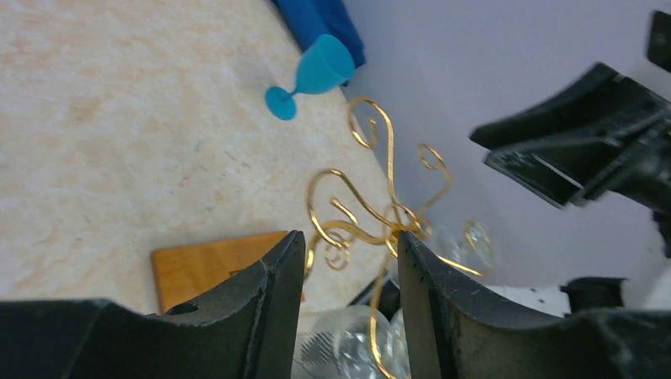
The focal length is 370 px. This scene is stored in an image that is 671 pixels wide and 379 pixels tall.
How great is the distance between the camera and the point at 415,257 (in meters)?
0.111

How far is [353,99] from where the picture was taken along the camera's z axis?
0.964m

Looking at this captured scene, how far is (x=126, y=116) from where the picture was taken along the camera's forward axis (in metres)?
0.521

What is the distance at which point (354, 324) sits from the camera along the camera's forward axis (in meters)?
0.271

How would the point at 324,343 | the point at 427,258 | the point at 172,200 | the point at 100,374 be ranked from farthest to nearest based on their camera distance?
the point at 172,200
the point at 324,343
the point at 427,258
the point at 100,374

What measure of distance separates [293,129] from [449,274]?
2.185 ft

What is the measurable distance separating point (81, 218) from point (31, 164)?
0.262 feet

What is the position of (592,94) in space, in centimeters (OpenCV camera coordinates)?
(20.9, -7.7, 28.5)

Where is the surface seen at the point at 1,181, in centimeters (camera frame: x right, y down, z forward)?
(-36.4, -0.9, 40.8)

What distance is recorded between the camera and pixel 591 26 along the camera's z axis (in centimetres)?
62.2

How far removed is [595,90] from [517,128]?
0.220 feet

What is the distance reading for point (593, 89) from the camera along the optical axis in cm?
28.4

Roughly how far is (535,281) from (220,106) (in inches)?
30.78

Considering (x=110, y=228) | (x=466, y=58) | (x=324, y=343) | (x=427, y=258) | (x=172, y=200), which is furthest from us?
(x=466, y=58)

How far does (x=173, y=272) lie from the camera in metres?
0.475

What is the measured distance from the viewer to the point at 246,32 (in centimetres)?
73.4

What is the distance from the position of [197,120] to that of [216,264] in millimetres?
237

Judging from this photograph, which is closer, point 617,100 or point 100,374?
point 100,374

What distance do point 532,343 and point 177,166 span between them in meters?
0.568

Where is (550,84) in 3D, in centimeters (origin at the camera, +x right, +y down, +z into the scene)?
(42.2, -20.5, 69.1)

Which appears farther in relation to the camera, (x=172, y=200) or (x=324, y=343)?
(x=172, y=200)

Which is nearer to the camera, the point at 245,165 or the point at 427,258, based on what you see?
the point at 427,258

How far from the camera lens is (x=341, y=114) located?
0.855m
